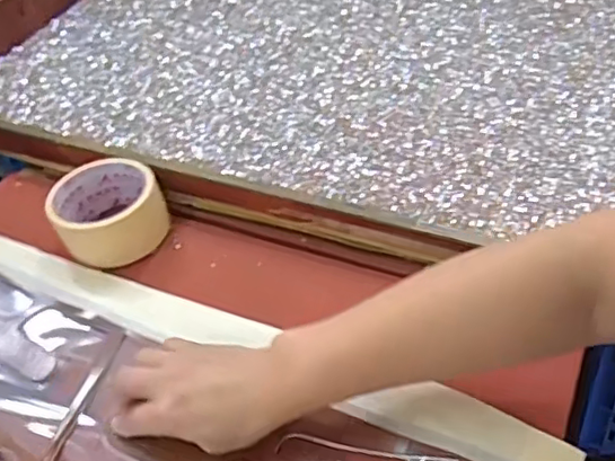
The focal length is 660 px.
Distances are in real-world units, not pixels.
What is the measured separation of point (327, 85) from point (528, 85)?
22.4cm

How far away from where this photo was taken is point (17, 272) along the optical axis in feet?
2.00

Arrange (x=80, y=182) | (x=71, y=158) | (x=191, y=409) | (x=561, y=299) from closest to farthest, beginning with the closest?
(x=561, y=299) < (x=191, y=409) < (x=80, y=182) < (x=71, y=158)

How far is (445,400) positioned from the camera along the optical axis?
45.6 cm

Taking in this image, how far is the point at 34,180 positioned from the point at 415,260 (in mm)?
418

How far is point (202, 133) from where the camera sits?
726 mm

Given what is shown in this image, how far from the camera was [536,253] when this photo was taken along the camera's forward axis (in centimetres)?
36.3

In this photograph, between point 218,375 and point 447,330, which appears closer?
point 447,330

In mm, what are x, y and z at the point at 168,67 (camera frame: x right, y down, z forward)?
(-164, -199, 834)

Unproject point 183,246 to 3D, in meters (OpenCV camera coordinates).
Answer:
(-0.109, 0.014, 0.619)

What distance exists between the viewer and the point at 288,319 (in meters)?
0.54

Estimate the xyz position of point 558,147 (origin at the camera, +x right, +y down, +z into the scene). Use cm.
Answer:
(24.4, -8.1, 61.6)

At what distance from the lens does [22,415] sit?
0.51m

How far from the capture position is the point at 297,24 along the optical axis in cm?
86.2

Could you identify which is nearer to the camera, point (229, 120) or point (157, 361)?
point (157, 361)

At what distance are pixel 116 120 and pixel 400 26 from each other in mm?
359

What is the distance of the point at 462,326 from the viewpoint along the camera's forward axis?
0.38 metres

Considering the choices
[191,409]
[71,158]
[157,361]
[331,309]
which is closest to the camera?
[191,409]

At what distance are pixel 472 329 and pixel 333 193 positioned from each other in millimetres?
264

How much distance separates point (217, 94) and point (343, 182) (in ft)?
0.76

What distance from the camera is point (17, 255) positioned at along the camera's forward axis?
0.62 metres

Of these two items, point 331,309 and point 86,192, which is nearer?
point 331,309

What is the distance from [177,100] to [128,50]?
0.15 metres
